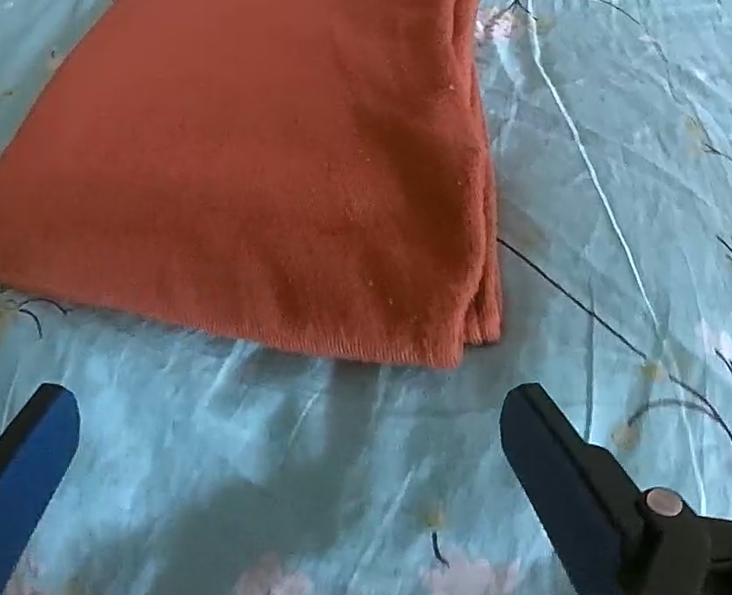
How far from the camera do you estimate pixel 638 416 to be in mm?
154

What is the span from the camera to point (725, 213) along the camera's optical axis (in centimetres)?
19.6

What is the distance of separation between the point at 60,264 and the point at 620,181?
0.242 metres

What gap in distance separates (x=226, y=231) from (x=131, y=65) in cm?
12.7

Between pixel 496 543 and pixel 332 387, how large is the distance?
0.077m

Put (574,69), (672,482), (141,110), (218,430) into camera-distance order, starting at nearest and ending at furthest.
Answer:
(672,482)
(218,430)
(141,110)
(574,69)

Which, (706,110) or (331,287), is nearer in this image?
(331,287)

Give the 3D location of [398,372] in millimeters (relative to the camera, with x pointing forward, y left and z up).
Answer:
(181, -11, -26)

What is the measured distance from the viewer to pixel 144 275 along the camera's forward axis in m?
0.184

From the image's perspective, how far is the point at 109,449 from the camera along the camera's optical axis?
17.6cm

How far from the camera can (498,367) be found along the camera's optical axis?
0.175 metres

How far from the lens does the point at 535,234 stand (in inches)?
8.09

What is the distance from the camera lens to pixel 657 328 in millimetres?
169

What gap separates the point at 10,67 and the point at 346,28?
284mm

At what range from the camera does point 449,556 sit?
140mm

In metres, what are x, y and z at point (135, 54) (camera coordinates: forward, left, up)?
(0.241, 0.119, 0.127)

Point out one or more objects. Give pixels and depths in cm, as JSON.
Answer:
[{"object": "folded rust-orange garment", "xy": [259, 160], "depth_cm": 20.6}]

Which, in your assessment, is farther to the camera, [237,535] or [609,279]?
[609,279]
